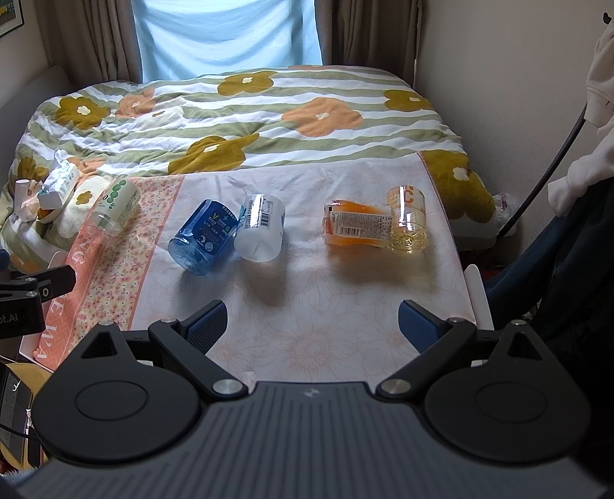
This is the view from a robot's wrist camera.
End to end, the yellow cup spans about 9 cm.
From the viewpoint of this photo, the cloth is 34 cm away.
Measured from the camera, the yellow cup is 35 cm away.
